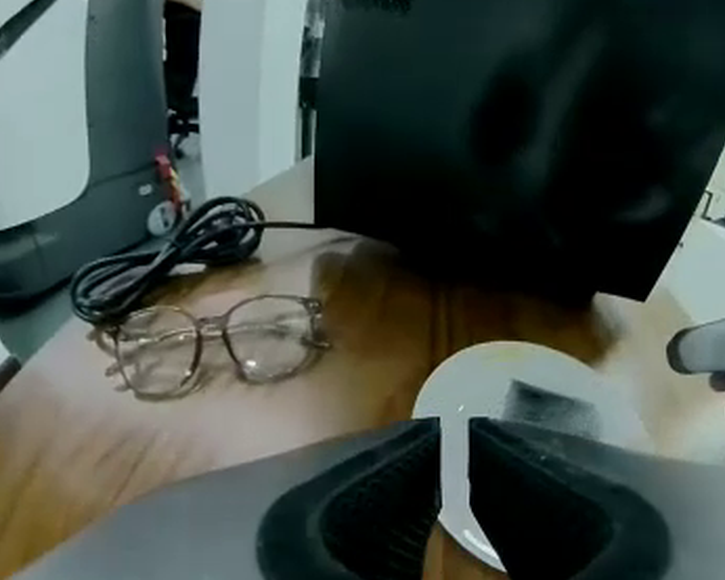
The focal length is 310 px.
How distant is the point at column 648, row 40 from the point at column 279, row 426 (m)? 0.432 metres
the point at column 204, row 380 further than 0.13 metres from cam yes
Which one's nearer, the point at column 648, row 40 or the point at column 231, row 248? the point at column 648, row 40
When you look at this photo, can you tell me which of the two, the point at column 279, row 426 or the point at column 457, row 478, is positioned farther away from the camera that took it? the point at column 279, row 426
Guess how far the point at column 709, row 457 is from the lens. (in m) 0.164 metres
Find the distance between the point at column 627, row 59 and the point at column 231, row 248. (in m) 0.446 metres
